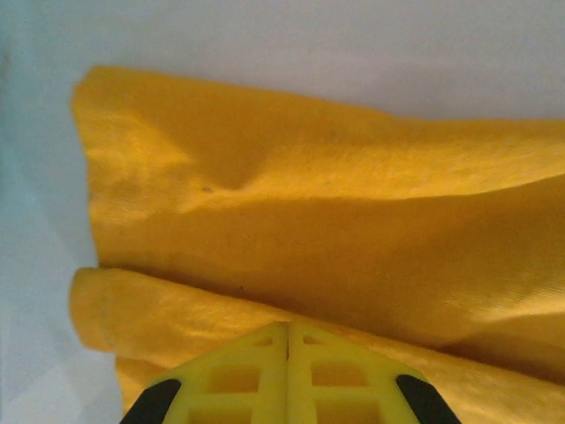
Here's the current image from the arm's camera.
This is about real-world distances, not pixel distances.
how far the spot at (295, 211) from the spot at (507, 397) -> 0.074 m
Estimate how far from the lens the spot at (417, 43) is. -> 0.087 m
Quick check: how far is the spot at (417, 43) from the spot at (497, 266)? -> 0.061 m
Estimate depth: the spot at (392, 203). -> 0.096 m
